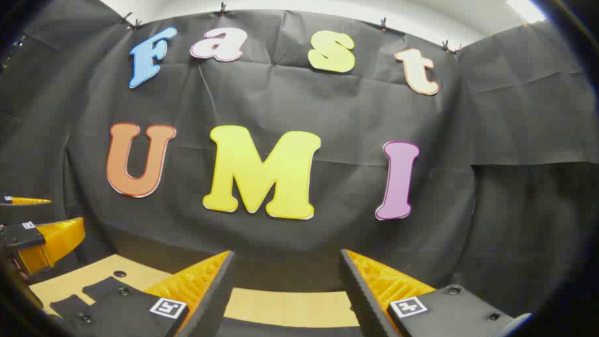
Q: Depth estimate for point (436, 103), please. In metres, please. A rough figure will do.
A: 0.77m.
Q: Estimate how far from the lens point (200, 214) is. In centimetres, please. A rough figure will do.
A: 59cm.
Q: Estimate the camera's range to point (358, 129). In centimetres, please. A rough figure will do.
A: 71cm.
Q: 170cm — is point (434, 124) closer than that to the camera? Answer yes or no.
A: Yes.
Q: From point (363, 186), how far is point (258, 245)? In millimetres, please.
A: 400mm.
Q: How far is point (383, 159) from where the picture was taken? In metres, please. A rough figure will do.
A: 0.70m.
